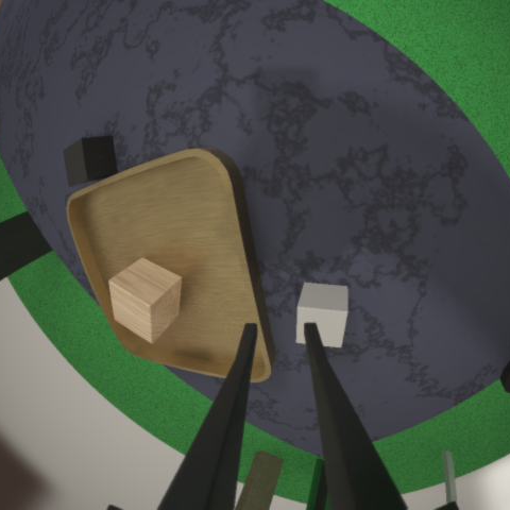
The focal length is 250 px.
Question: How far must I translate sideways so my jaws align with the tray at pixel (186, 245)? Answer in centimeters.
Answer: left: 9.5

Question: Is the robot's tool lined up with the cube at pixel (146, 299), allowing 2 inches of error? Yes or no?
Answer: no

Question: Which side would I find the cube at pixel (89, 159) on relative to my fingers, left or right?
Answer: left

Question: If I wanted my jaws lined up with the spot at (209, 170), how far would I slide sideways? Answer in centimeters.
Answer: left: 6.1

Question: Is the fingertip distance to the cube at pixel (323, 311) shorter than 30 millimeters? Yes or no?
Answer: no

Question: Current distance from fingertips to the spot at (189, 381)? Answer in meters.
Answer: 0.302

